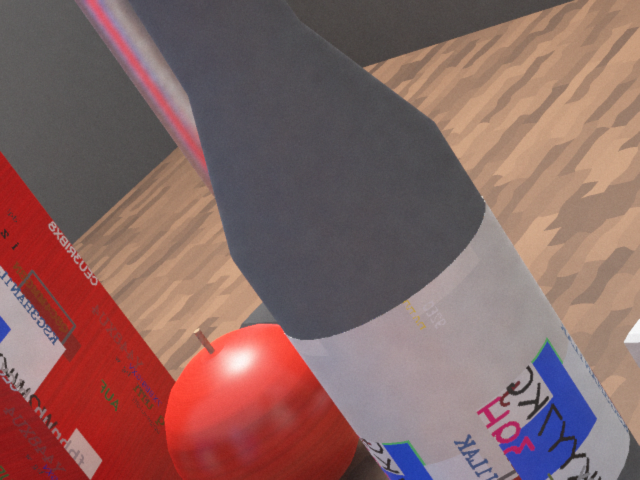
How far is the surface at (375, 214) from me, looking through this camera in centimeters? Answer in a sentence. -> From the lens, the surface at (375, 214) is about 32.1 cm away.
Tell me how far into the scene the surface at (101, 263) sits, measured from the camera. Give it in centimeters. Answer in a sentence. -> From the viewpoint of this photo, the surface at (101, 263) is 96.8 cm away.
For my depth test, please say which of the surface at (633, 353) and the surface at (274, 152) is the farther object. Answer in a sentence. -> Comparing how far the surface at (633, 353) and the surface at (274, 152) are from the camera, the farther is the surface at (633, 353).
